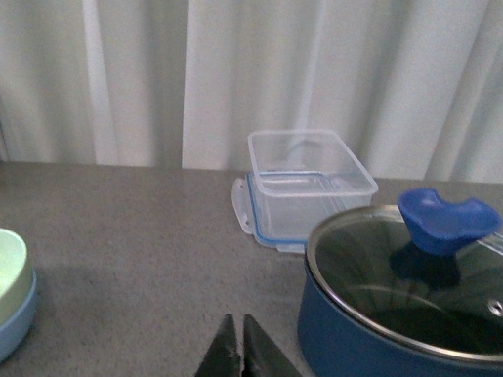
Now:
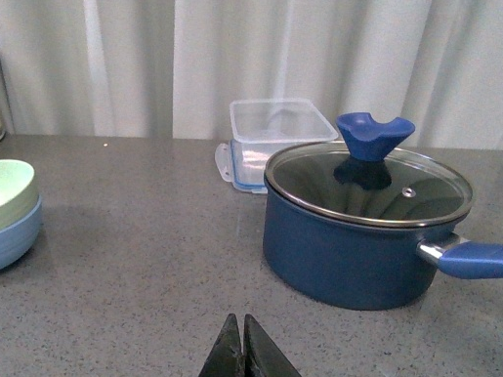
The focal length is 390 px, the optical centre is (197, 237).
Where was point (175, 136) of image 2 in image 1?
[185, 166]
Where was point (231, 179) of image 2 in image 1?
[253, 230]
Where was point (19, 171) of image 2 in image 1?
[10, 246]
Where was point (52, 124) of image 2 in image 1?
[49, 150]
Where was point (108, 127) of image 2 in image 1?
[111, 155]
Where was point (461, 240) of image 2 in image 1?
out of view
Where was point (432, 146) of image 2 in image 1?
[466, 178]
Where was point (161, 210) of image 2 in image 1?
[175, 273]
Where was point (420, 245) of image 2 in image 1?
out of view
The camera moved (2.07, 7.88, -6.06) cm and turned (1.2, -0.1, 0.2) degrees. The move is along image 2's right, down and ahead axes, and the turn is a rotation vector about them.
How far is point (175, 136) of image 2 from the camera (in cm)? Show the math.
Match in image 1: (185, 166)
Lens distortion: small
With the camera's turn undone = (185, 166) rotated by (-1.2, 0.1, -0.2) degrees = (185, 174)
Parallax in y = 174 - 136 = 38 px
Pixels from centre = 174 - 237 = -63 px
Depth = (focal length · move down - pixels from centre · move ahead) / parallax = (390 · 7.88 - (-63) · (-6.06)) / 38 = (3073.2 - 381.78) / 38 = 2691.42 / 38 = 70.8 cm
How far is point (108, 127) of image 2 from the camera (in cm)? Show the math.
Match in image 1: (111, 155)
Lens distortion: small
With the camera's turn undone = (111, 155) rotated by (-1.2, 0.1, -0.2) degrees = (112, 164)
Parallax in y = 164 - 127 = 37 px
Pixels from centre = 164 - 237 = -73 px
Depth = (focal length · move down - pixels from centre · move ahead) / parallax = (390 · 7.88 - (-73) · (-6.06)) / 37 = (3073.2 - 442.38) / 37 = 2630.82 / 37 = 71.1 cm
